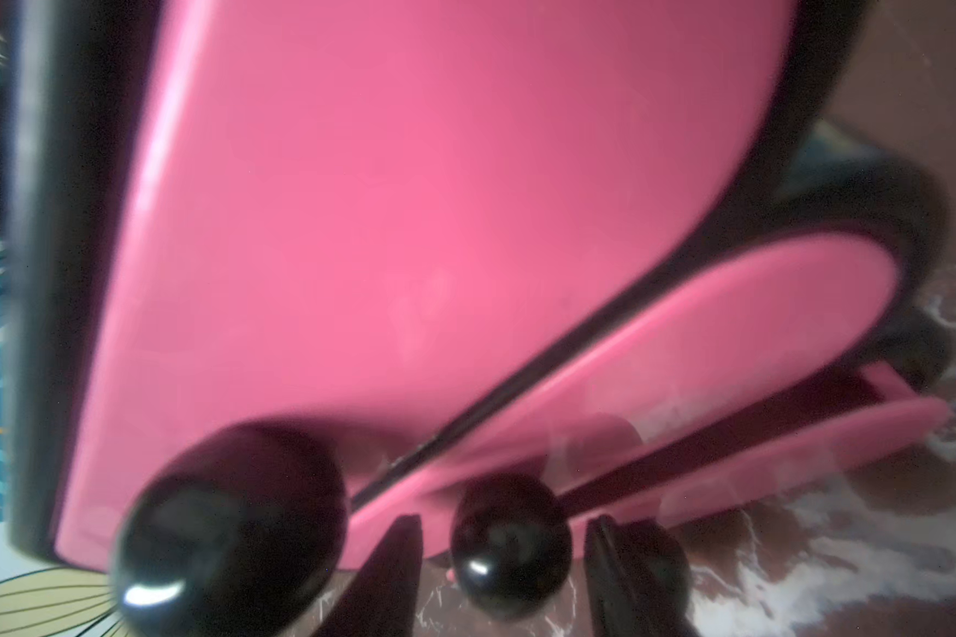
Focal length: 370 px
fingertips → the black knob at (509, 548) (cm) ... 1.1
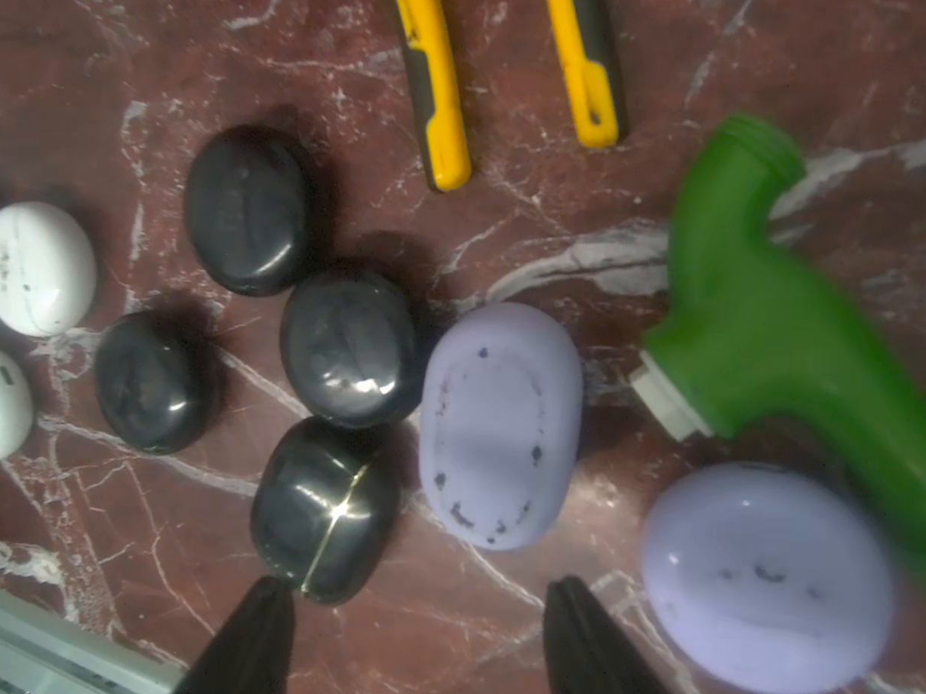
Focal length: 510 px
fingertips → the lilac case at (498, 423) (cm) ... 4.4
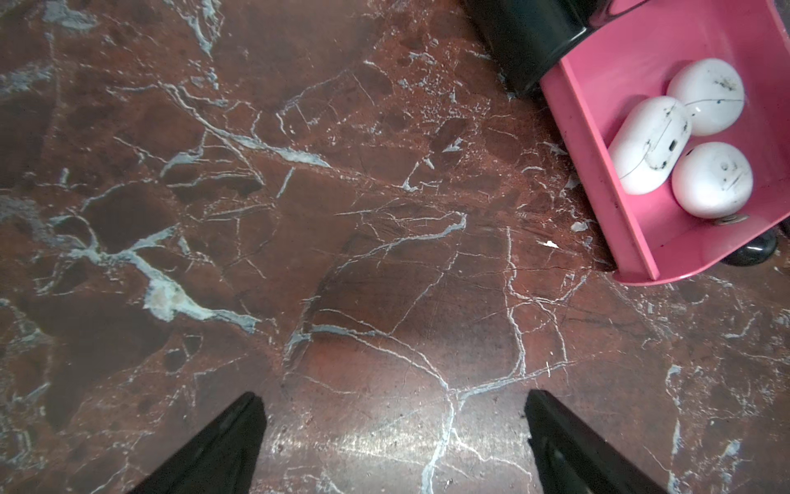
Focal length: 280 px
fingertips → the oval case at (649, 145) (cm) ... 21.0
